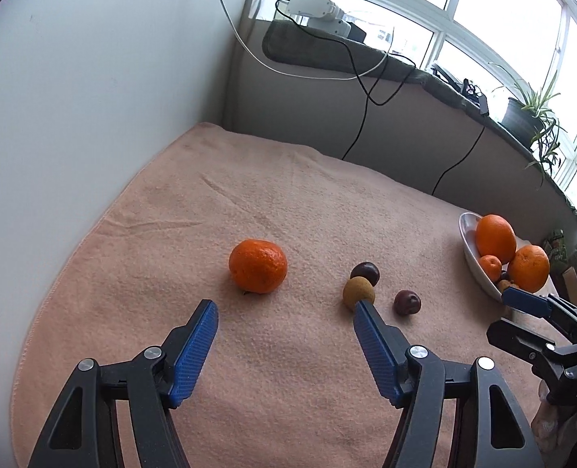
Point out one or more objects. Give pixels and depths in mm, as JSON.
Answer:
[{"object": "peach towel", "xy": [290, 196], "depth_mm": 265}, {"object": "dark plum", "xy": [365, 272], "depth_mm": 193}]

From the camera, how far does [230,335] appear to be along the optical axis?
145 mm

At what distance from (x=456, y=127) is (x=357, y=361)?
0.52m

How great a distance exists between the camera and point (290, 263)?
0.20m

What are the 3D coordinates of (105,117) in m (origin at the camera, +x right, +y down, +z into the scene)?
(-0.139, -0.091, 0.135)

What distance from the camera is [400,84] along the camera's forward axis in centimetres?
36.6

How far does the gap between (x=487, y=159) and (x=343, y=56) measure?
420mm

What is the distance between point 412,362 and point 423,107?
0.50 meters

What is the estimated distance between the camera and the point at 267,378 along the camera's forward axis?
131mm

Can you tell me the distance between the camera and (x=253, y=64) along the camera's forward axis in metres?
0.39

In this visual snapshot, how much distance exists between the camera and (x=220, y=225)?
21.1 centimetres

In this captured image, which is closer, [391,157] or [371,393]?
[371,393]

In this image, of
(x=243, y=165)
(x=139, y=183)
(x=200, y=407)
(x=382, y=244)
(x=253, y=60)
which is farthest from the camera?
(x=253, y=60)

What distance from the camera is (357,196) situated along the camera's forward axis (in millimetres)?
300

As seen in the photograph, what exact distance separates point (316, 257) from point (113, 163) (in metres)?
0.20

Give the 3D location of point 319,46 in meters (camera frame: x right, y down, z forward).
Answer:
(0.057, -0.339, 0.351)

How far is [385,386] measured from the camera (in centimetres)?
7.0

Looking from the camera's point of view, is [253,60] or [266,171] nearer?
[266,171]
